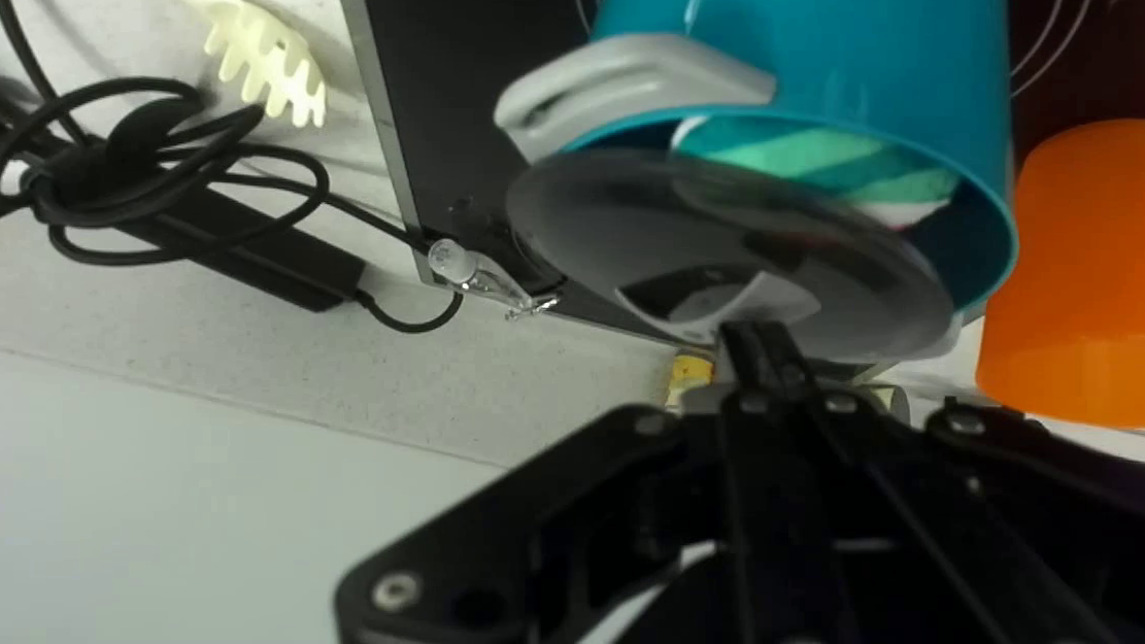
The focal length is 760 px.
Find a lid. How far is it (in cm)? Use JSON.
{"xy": [659, 221], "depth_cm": 15.8}
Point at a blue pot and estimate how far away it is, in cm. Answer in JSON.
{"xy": [823, 17], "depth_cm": 14.6}
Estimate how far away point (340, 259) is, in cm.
48.4
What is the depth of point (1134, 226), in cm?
20.6
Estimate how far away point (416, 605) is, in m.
0.084
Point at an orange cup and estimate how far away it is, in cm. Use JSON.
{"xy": [1122, 282], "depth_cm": 19.8}
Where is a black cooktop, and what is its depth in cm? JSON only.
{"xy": [451, 36], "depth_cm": 26.4}
